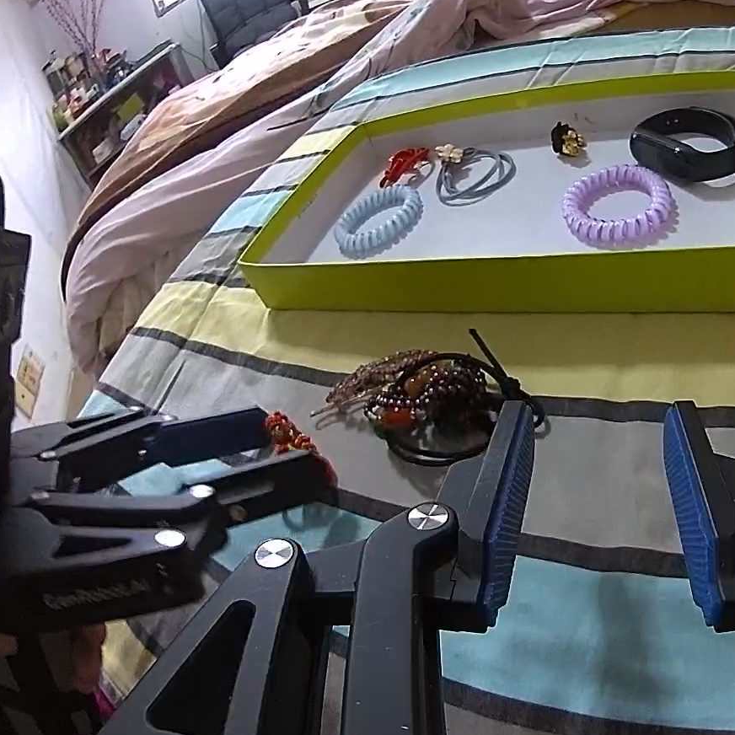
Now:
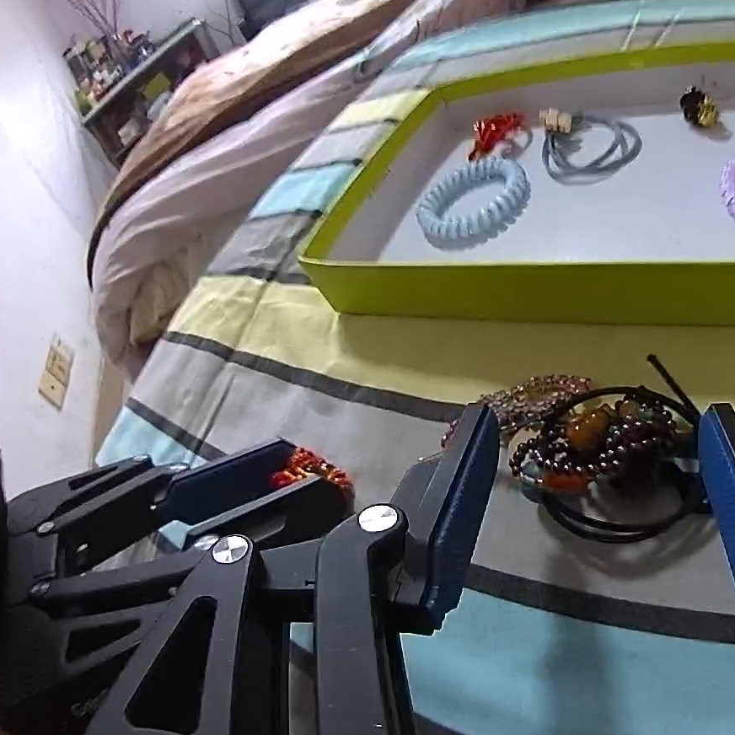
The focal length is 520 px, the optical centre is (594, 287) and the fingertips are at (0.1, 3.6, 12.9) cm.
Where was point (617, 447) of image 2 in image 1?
[430, 391]
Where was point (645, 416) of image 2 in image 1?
[453, 370]
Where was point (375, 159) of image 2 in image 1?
[303, 186]
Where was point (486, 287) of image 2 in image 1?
[377, 282]
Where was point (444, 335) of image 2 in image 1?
[343, 323]
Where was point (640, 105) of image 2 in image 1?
[523, 139]
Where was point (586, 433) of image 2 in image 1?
[416, 385]
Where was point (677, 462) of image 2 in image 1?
[490, 414]
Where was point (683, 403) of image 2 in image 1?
[494, 367]
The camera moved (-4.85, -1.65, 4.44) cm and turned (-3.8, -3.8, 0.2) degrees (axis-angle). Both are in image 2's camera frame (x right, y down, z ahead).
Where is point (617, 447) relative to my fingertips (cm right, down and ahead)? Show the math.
Match in image 1: (430, 391)
Lens distortion: small
Without the rotation = (430, 391) rotated by (3.8, 3.8, -0.2) degrees = (469, 354)
Parallax in x = 469 − 617 = -148 px
Pixels from centre = 469 − 594 = -125 px
Depth = (focal length × move right − pixels from centre × move ahead) ÷ parallax = (520 × (-4.85) − (-125) × 4.44) ÷ (-148) = (-2522 − (-555)) ÷ (-148) = -1967 ÷ (-148) = 13.3 cm
Right of the camera = (x − centre x) × depth ÷ focal length = (617 − 594) × 13.3 ÷ 520 = 0.6 cm
Down from the camera = (y − centre y) × depth ÷ focal length = (447 − 287) × 13.3 ÷ 520 = 4.1 cm
From the fingertips = (right, down, depth) − fingertips = (0.6, 4.1, 13.3) − (0.1, 3.6, 12.9) = (0.5, 0.5, 0.4) cm
Between the fingers? yes
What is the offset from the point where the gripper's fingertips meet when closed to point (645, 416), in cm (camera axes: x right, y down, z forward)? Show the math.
Match in image 1: (453, 370)
Lens distortion: small
Without the rotation = (453, 370) rotated by (3.8, 3.8, -0.2) degrees = (491, 334)
Parallax in x = 491 − 645 = -154 px
Pixels from centre = 491 − 594 = -103 px
Depth = (focal length × move right − pixels from centre × move ahead) ÷ parallax = (520 × (-4.85) − (-103) × 4.44) ÷ (-154) = (-2522 − (-457.32)) ÷ (-154) = -2064.68 ÷ (-154) = 13.4 cm
Right of the camera = (x − centre x) × depth ÷ focal length = (645 − 594) × 13.4 ÷ 520 = 1.3 cm
Down from the camera = (y − centre y) × depth ÷ focal length = (416 − 287) × 13.4 ÷ 520 = 3.3 cm
From the fingertips = (right, down, depth) − fingertips = (1.3, 3.3, 13.4) − (0.1, 3.6, 12.9) = (1.2, -0.3, 0.5) cm
Between the fingers? maybe
